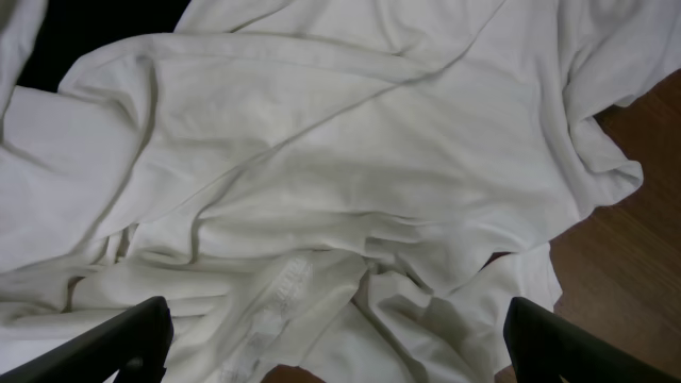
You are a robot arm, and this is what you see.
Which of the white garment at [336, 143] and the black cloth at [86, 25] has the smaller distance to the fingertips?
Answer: the white garment
